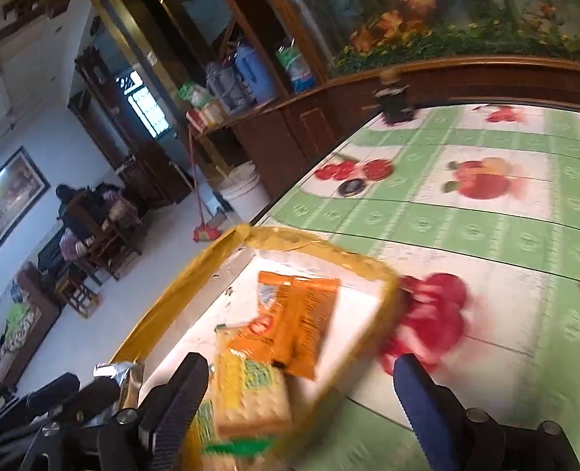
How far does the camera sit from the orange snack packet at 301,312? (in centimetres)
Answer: 19.4 centimeters
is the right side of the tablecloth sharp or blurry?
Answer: pretty blurry, like motion blur
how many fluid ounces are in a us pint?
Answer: there are 16 us fluid ounces in a us pint.
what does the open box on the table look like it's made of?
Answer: it looks like it's made of cardboard.
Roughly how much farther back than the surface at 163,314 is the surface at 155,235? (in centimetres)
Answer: 291.6 centimeters
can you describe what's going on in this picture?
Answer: a tilted indoor view shows a table with a green and white checked cover printed with red fruit, and an open box on it holding a few packaged items. dark gripper fingers poke in along the bottom edge. behind the table there's a wooden ledge with bottles on it, and further back on the left there's some wooden furniture and a framed picture on the wall.
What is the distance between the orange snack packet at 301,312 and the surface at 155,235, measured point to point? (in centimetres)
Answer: 337.4 centimeters
